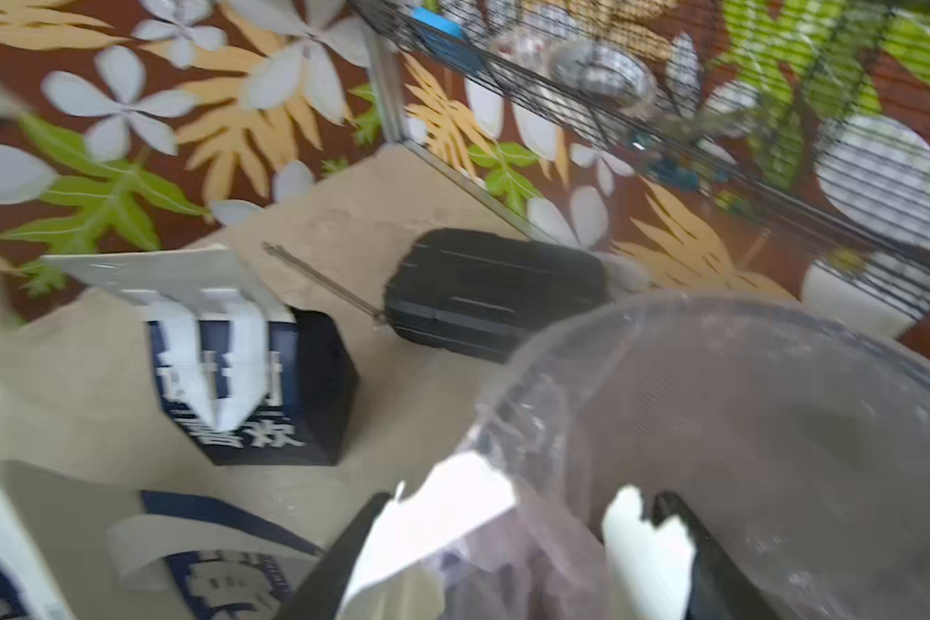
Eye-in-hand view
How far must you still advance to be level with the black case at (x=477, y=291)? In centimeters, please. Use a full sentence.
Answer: The fingertips would draw level with the black case at (x=477, y=291) after a forward move of 38.5 cm.
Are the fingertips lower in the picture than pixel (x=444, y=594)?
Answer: No.
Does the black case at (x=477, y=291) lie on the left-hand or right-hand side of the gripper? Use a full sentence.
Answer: For alignment with the black case at (x=477, y=291), the direction of travel is left.
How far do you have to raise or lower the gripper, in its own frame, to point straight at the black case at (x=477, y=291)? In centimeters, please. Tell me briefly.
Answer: Move the gripper 17.9 cm down.
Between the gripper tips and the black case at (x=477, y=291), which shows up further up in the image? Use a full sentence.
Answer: In the image, the black case at (x=477, y=291) appears further up.
